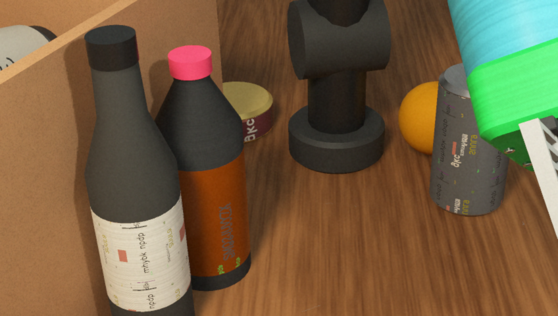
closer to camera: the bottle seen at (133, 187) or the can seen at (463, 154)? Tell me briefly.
It looks like the bottle is nearer.
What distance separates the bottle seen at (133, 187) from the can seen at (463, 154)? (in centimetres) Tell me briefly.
Just about 29.5 cm.
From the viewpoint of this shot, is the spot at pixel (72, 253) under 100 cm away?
yes
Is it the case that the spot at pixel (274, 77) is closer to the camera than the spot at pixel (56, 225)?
no
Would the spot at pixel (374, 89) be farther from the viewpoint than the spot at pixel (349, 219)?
yes
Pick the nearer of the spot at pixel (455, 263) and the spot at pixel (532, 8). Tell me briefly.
The spot at pixel (532, 8).
